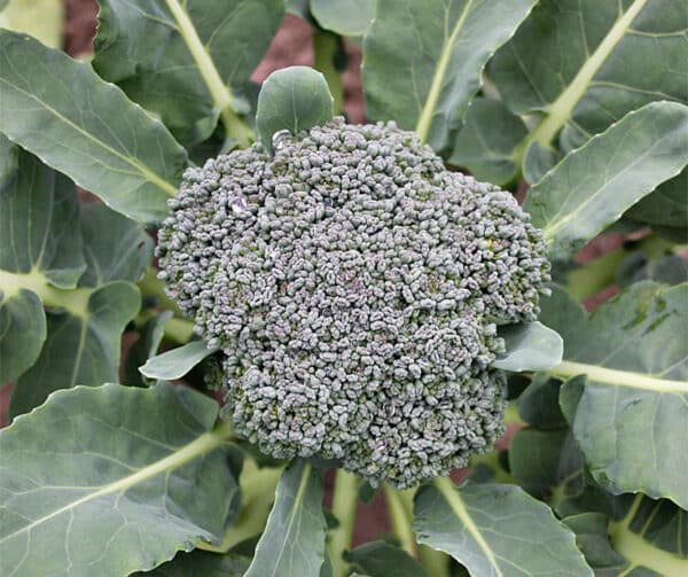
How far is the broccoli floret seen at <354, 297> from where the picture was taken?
39.4 centimeters

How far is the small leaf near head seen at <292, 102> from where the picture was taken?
40.3 centimeters

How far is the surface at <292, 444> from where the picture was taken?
40.1 centimeters

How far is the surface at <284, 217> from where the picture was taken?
39.9 centimeters

